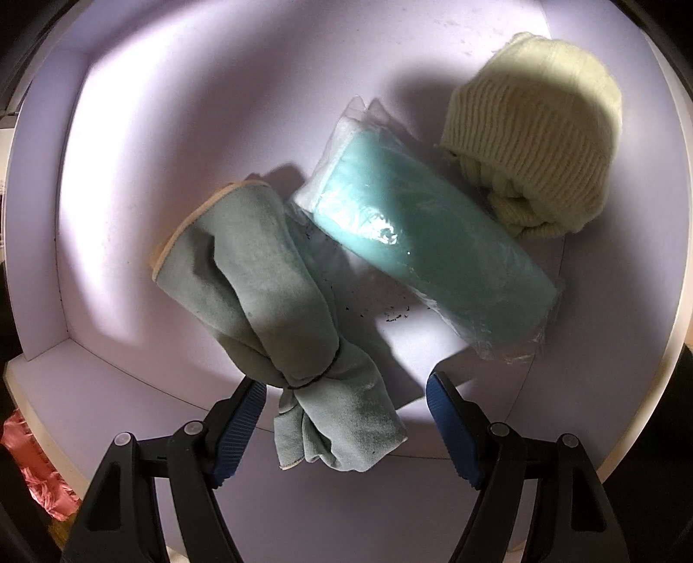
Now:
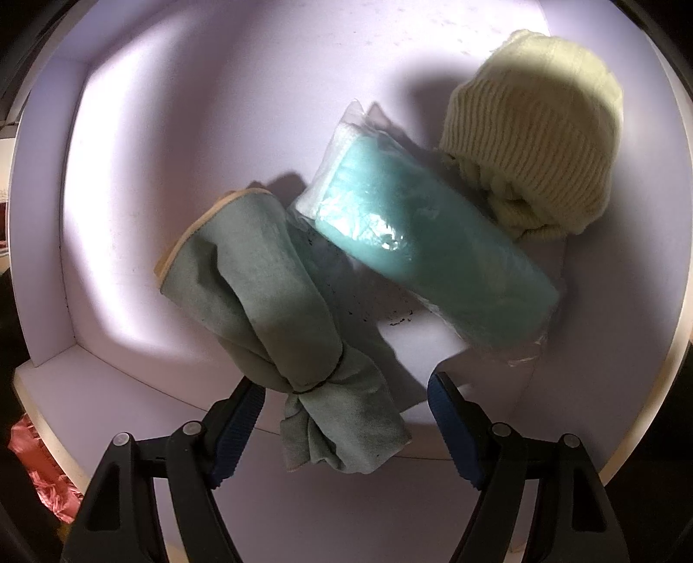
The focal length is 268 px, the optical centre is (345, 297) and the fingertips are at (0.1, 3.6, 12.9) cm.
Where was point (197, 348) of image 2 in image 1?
[191, 341]
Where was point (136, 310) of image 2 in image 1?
[130, 303]
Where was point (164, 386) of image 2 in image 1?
[156, 381]
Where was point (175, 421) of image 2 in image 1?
[168, 417]
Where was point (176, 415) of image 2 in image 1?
[168, 410]
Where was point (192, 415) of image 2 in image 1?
[189, 413]
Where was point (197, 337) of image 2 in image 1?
[191, 330]
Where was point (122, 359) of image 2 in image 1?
[114, 353]
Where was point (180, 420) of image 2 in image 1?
[178, 418]
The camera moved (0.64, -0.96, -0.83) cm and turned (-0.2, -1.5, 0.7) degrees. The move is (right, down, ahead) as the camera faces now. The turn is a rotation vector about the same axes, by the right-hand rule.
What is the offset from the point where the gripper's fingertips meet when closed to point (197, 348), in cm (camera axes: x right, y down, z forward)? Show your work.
Match in image 1: (191, 341)
Lens distortion: too large to triangulate
Depth by eye ~ 14.5 cm
Right of the camera ~ -9.1 cm
Down from the camera ~ 3.1 cm
Offset = (right, down, depth) - fingertips = (-9.1, 3.1, 14.5) - (0.1, 3.6, 12.9) = (-9.2, -0.5, 1.6) cm
Would the fingertips close on that exact spot? no
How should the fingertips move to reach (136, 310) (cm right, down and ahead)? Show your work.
Match in image 1: (130, 303)
Lens distortion: too large to triangulate
Depth by eye ~ 14.9 cm
Right of the camera ~ -15.0 cm
Down from the camera ~ 0.9 cm
Offset = (right, down, depth) - fingertips = (-15.0, 0.9, 14.9) - (0.1, 3.6, 12.9) = (-15.1, -2.7, 2.0) cm
Would the fingertips close on that exact spot? no
